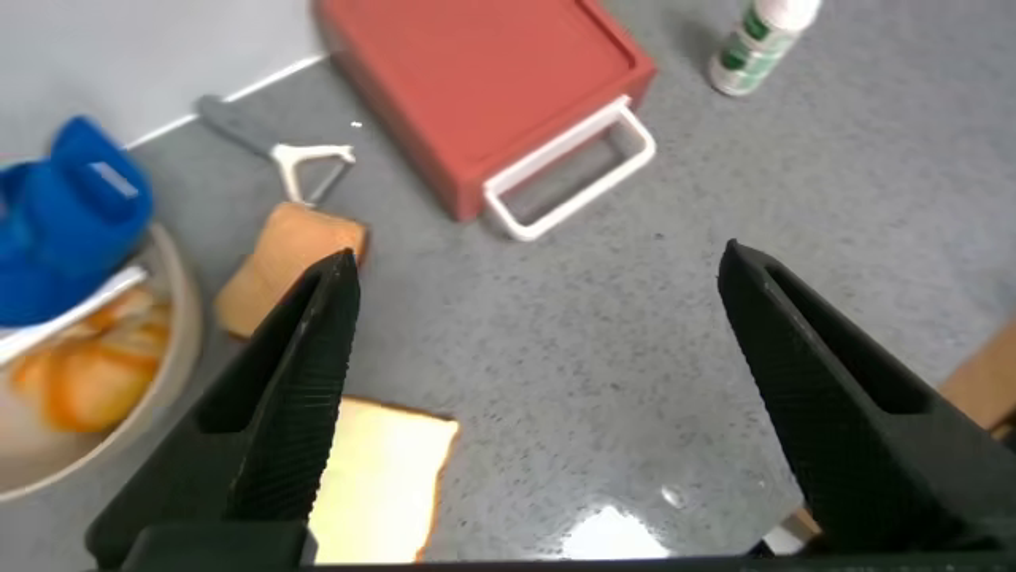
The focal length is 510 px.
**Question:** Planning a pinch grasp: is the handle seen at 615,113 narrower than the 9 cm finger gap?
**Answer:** Yes.

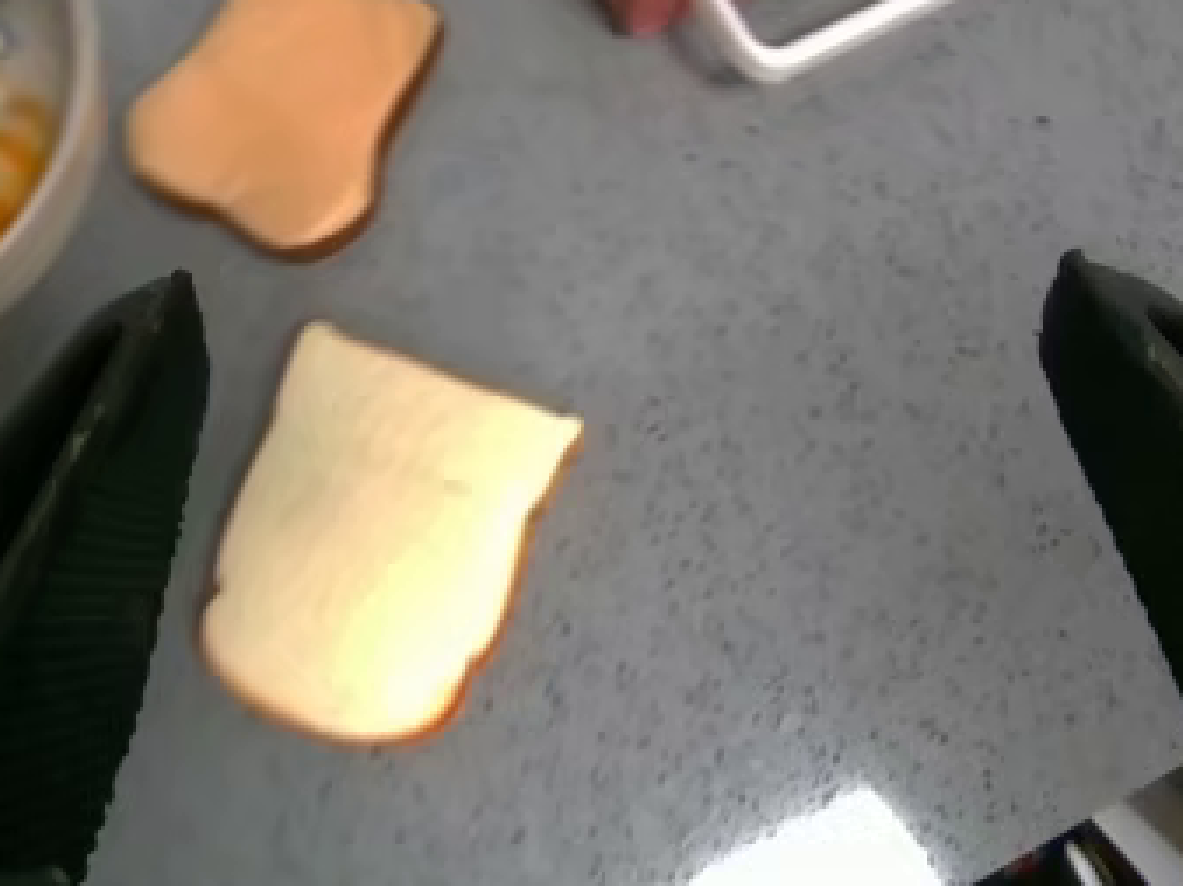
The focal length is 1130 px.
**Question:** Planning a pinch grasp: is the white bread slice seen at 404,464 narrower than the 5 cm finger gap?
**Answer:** No.

